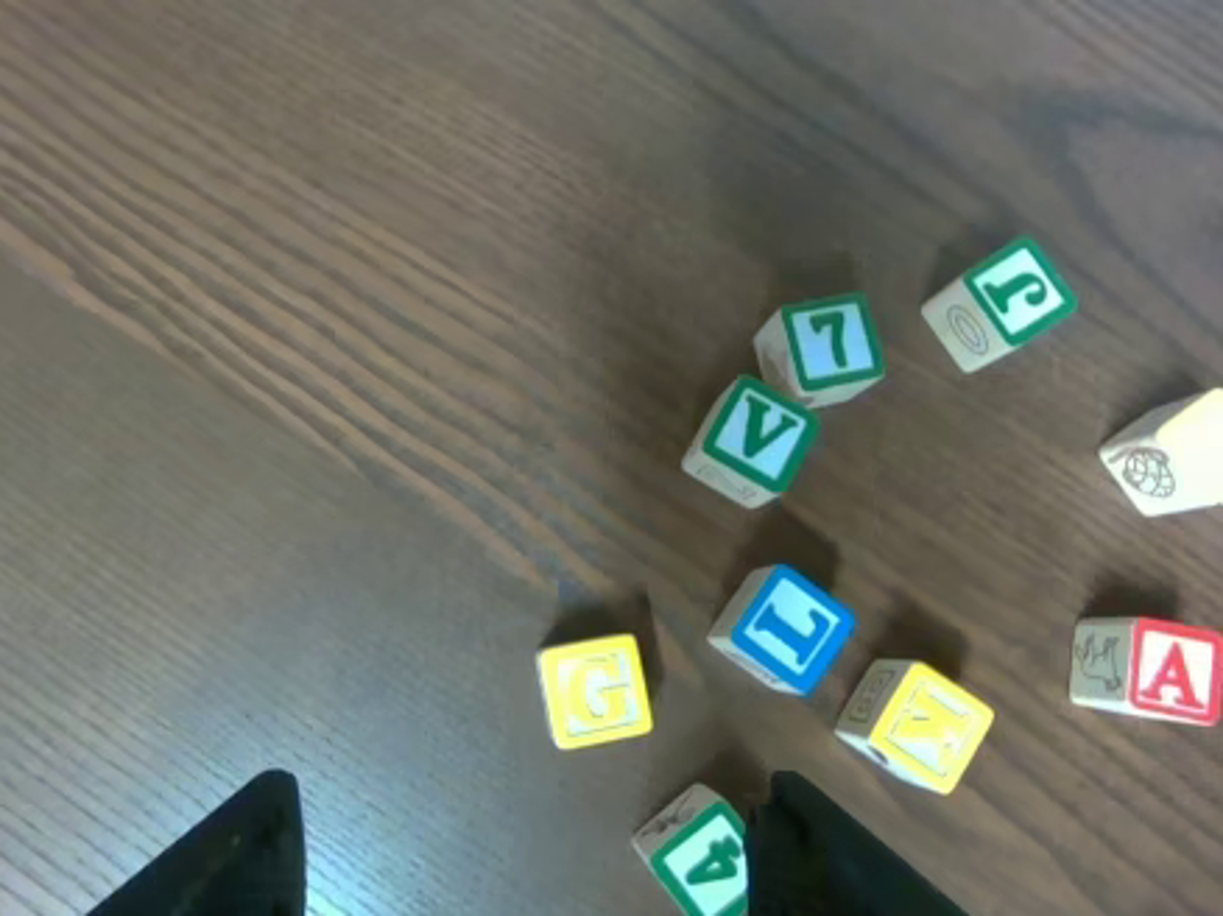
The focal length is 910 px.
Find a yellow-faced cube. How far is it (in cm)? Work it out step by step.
Location: (590, 671)
Opposite edges: (544, 702), (643, 682)
Size in the image = sqrt((643 - 544)^2 + (702 - 682)^2) = 101 px
Physical size ≈ 3.0 cm
Depth = focal length * physical size / size in the image = 910 * 3.0 / 101 = 27.0 cm
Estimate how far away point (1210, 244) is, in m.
0.337
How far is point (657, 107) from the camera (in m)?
0.337
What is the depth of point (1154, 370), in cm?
32.9
